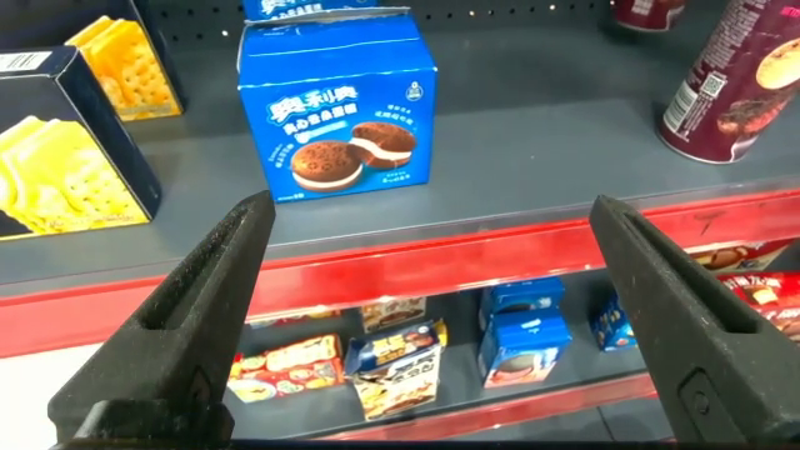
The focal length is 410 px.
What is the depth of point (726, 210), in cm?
29.1
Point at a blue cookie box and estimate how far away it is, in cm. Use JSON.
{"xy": [613, 331], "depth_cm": 60.9}
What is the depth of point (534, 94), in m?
0.374
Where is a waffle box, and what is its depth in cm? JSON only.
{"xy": [338, 68], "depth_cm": 22.8}
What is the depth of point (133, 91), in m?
0.332
